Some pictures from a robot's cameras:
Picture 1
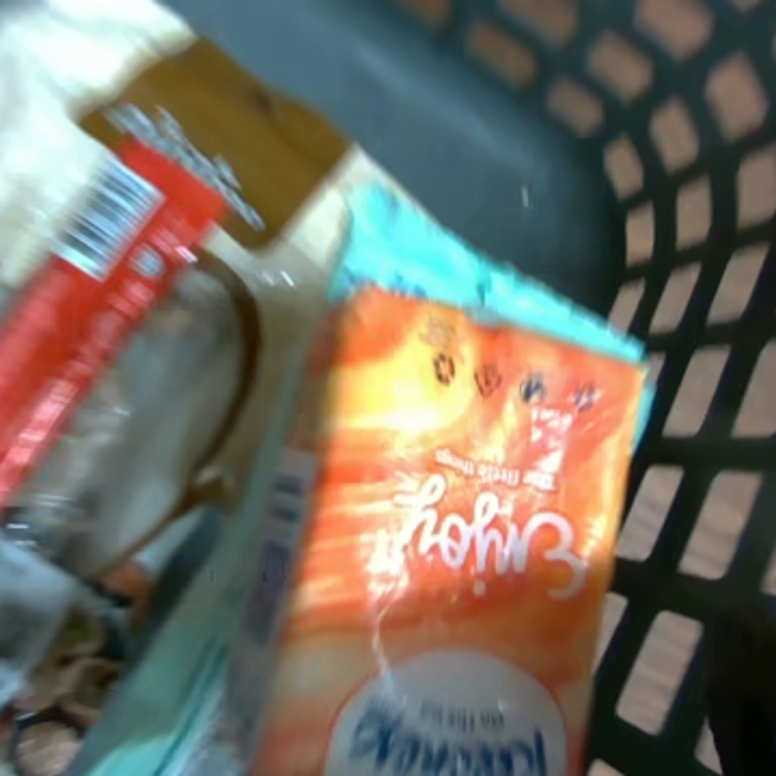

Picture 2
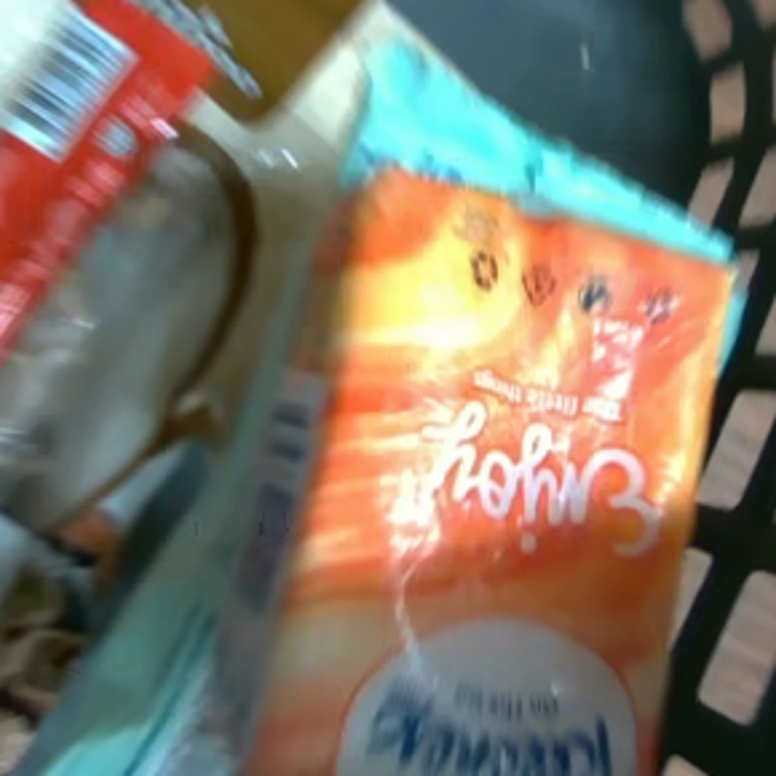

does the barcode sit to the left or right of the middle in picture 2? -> Left.
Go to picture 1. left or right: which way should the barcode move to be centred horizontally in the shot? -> Right.
